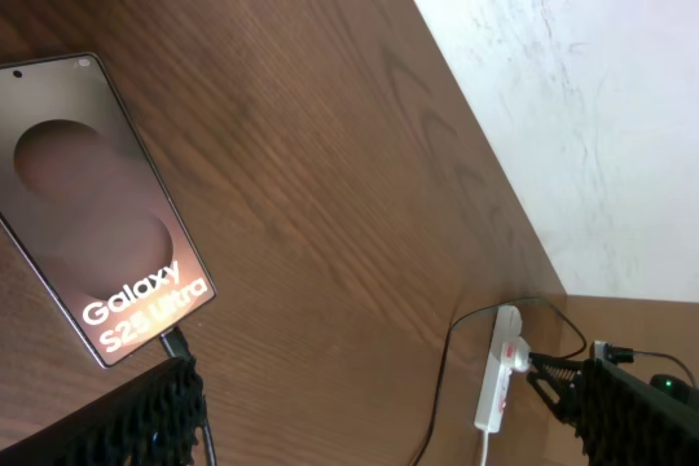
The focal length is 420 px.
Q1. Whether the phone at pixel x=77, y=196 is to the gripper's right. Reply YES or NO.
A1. NO

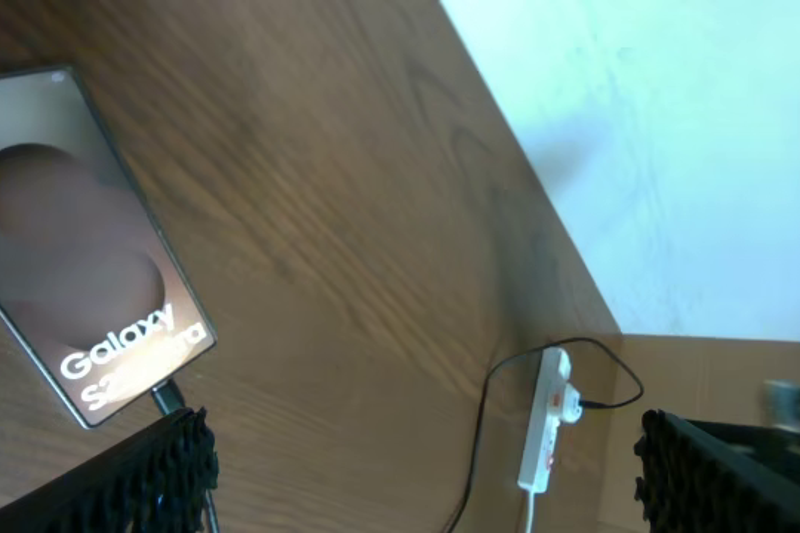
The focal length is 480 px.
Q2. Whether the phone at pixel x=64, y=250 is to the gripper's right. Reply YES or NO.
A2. NO

